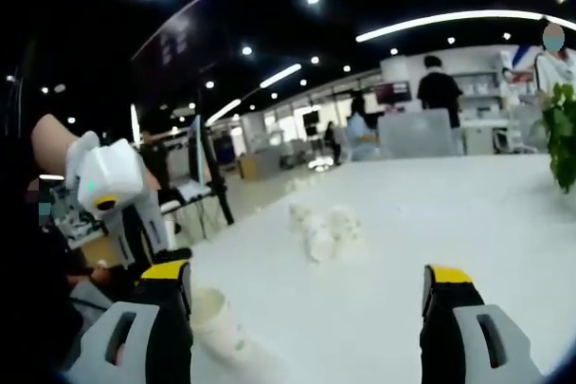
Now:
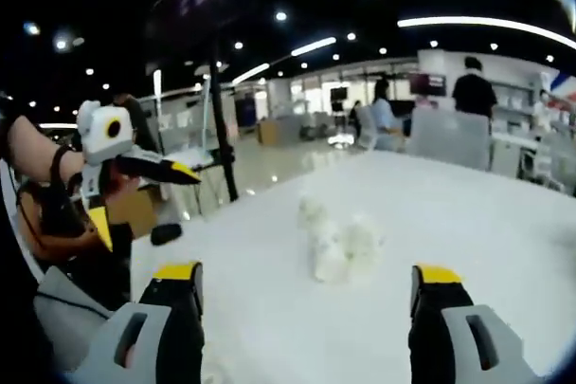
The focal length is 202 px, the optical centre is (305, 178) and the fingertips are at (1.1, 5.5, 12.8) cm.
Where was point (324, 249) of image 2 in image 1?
[314, 235]
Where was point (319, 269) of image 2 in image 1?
[312, 250]
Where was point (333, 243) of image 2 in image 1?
[321, 228]
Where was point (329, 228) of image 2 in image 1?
[316, 218]
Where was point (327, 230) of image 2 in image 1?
[315, 221]
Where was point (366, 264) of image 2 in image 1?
[351, 243]
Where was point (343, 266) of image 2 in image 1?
[332, 247]
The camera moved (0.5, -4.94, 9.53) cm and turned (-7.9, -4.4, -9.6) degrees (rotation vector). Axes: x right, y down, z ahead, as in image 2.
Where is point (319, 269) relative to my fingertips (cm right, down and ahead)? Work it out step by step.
Same point in image 1: (312, 250)
Lens distortion: small
With the camera's turn undone = (312, 250) rotated by (7.9, 4.4, 9.6) degrees = (318, 222)
Shift in y = 222 − 269 = -47 px
Pixels from centre = 222 − 178 = 44 px
Depth = (focal length × move down − pixels from centre × move ahead) / shift = (202 × (-4.94) − 44 × 9.53) / (-47) = (-997.88 − 419.32) / (-47) = -1417.2 / (-47) = 30.2 cm
Right of the camera ≈ 2.4 cm
Down from the camera ≈ 14.8 cm
From the fingertips = (right, down, depth) − fingertips = (2.4, 14.8, 30.2) − (1.1, 5.5, 12.8) = (1.3, 9.3, 17.4) cm
Between the fingers? no
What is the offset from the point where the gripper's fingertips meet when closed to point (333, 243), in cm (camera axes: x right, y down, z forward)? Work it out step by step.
Same point in image 1: (321, 228)
Lens distortion: small
With the camera's turn undone = (321, 228) rotated by (7.9, 4.4, 9.6) degrees = (330, 203)
Shift in y = 203 − 243 = -40 px
Pixels from centre = 203 − 178 = 25 px
Depth = (focal length × move down − pixels from centre × move ahead) / shift = (202 × (-4.94) − 25 × 9.53) / (-40) = (-997.88 − 238.25) / (-40) = -1236.13 / (-40) = 30.9 cm
Right of the camera ≈ 4.5 cm
Down from the camera ≈ 10.5 cm
From the fingertips = (right, down, depth) − fingertips = (4.5, 10.5, 30.9) − (1.1, 5.5, 12.8) = (3.4, 5.0, 18.1) cm
Between the fingers? no
